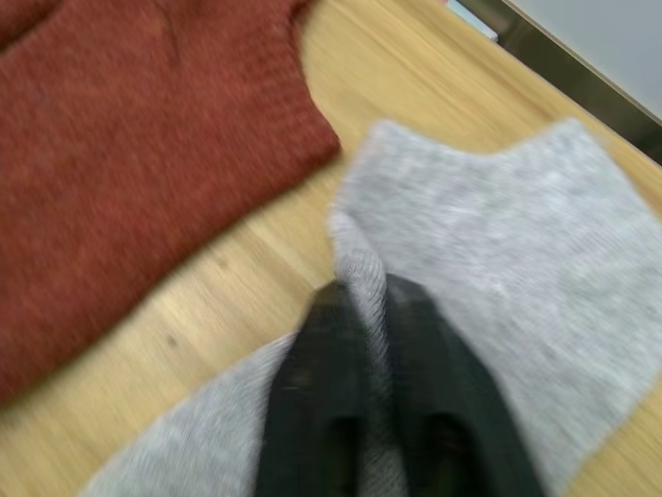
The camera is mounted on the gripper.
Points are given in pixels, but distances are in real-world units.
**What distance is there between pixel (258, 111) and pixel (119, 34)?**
approximately 51 millimetres

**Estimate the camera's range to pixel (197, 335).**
approximately 103 millimetres

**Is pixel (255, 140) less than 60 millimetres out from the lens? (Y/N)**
N

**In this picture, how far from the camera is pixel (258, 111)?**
approximately 120 millimetres

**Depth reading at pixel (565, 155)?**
approximately 126 millimetres

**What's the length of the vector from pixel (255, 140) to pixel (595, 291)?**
approximately 102 millimetres

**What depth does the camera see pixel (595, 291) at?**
approximately 107 millimetres

